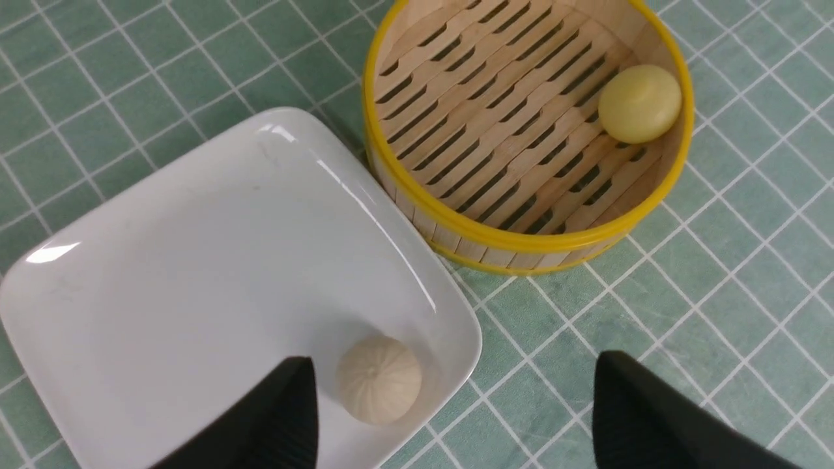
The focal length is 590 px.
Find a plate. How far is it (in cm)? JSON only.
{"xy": [253, 261], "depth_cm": 41.0}
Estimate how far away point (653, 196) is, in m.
0.379
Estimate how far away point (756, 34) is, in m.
0.511
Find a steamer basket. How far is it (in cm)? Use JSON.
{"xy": [522, 191], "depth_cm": 41.4}
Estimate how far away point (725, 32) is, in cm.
50.9
